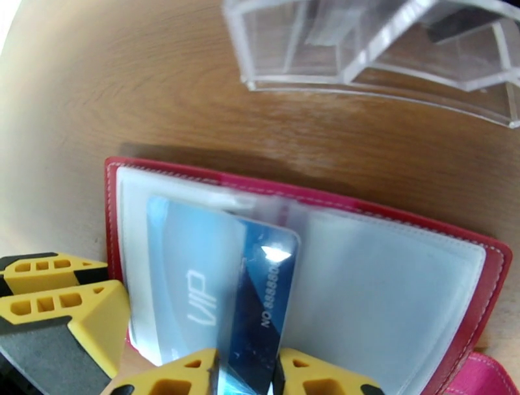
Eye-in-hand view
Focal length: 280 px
To line up with the stand at [390, 52], the gripper must shift right.
Aligning the claw with the blue credit card at [260, 292] in the gripper's frame takes 0.0 inches to the left and 1.1 inches up.
The off-center distance of the card holder at [390, 285] from the gripper centerline is 1.5 inches to the right.
